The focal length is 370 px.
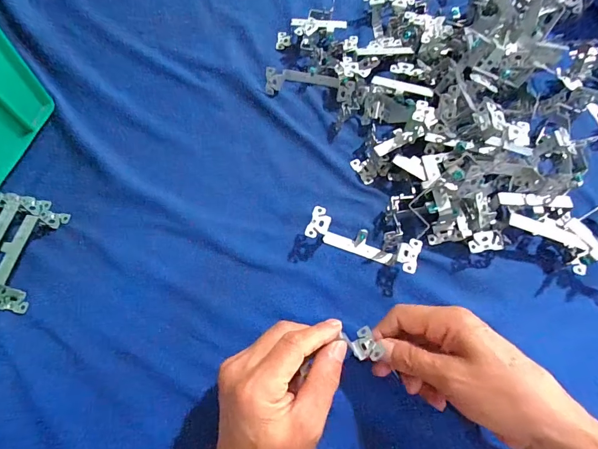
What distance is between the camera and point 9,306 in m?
0.35

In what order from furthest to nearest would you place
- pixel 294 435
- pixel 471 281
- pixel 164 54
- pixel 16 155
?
pixel 164 54
pixel 16 155
pixel 471 281
pixel 294 435

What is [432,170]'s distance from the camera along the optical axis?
380 mm

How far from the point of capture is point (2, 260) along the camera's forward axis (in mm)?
339

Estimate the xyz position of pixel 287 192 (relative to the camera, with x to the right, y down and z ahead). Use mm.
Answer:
(-12, -34, 404)

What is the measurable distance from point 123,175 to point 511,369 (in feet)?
1.32

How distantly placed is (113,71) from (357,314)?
0.42 meters

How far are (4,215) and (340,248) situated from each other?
0.33 metres

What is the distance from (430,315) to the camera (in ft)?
0.94

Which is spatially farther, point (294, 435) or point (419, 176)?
point (419, 176)

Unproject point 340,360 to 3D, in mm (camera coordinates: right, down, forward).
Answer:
(30, 99, 272)

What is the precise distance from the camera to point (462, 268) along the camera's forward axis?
1.220 feet

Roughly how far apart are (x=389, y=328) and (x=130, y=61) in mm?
450

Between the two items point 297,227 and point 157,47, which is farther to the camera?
point 157,47

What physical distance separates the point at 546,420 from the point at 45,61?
0.62 m

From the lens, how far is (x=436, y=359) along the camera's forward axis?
0.896 ft

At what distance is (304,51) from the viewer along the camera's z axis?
47.4cm

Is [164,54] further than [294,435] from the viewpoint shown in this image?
Yes

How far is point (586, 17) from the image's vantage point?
0.54m

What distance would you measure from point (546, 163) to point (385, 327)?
0.27 metres

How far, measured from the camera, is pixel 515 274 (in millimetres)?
372

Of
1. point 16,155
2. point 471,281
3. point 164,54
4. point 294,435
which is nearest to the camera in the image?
point 294,435

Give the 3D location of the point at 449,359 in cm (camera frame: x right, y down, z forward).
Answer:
(10.6, 9.5, 26.8)
